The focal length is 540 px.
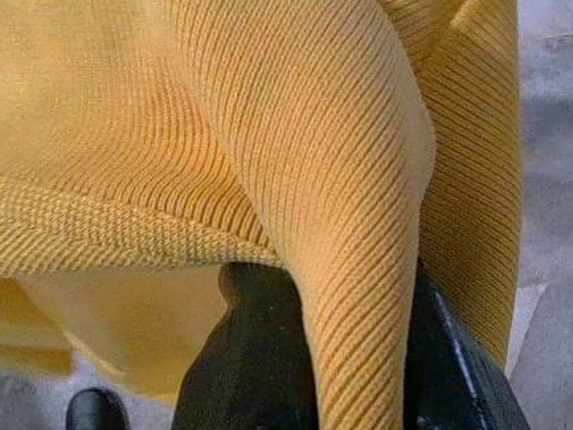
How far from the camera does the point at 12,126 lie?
0.348ft

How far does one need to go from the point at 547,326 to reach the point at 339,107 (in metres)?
0.692

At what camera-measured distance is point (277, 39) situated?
7.0 cm

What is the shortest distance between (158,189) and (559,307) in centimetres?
69.5

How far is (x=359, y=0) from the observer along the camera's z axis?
0.234ft

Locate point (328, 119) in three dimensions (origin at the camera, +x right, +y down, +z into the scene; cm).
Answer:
(0.5, -1.1, 6.6)

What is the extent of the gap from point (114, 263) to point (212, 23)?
1.51 inches

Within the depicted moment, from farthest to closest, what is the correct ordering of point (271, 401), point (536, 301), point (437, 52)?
point (536, 301), point (437, 52), point (271, 401)

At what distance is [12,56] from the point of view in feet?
0.387

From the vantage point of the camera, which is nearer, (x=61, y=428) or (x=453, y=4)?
(x=453, y=4)

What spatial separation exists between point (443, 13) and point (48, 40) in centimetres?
7.9

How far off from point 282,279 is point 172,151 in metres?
0.032

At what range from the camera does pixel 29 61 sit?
115mm

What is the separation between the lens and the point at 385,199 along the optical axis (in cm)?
6.2

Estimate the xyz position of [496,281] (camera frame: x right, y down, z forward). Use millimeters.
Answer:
(39, 12, 99)

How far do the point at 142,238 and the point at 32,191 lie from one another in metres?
0.022

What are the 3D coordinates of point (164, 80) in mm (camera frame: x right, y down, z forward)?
(-21, -23, 95)

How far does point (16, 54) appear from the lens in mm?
118

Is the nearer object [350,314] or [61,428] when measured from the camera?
[350,314]

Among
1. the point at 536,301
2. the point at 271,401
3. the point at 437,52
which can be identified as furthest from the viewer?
the point at 536,301

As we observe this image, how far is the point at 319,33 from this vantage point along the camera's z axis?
0.226 ft

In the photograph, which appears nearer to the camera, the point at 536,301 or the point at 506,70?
the point at 506,70

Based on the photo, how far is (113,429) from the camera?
65.2 centimetres
